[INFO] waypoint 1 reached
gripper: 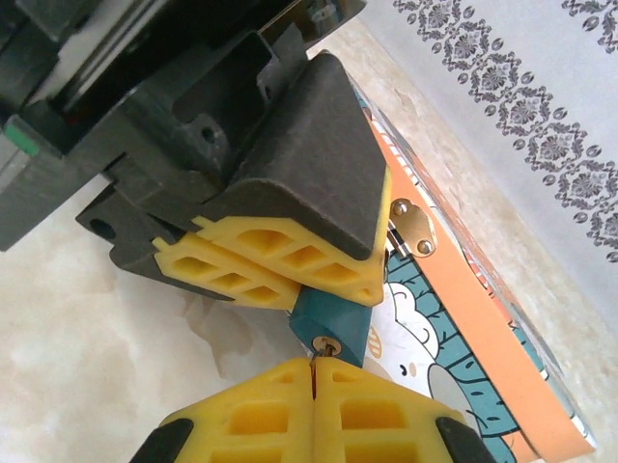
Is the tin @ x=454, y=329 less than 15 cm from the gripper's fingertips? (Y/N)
Y
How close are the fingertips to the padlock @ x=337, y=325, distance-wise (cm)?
1.7 cm from the fingertips.
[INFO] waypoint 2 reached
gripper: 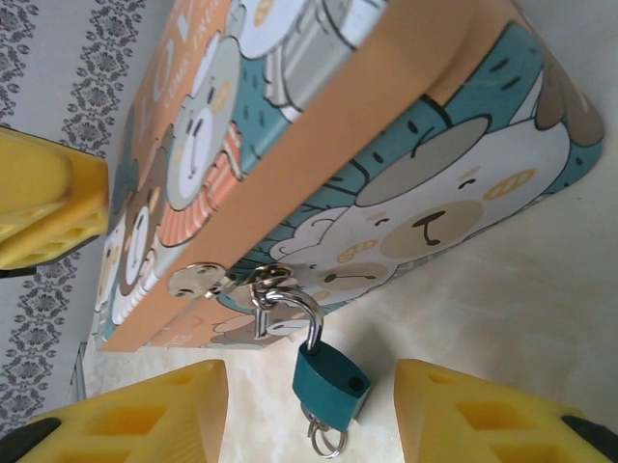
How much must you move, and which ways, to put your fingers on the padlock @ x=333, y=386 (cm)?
Estimate: 0.7 cm right, 1.8 cm down and 1.4 cm forward.
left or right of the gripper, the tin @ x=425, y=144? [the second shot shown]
My answer: right.
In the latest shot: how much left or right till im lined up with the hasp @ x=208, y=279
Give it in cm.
Should be 2.8 cm left.
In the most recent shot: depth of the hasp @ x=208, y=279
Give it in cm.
Looks like 10.1 cm.
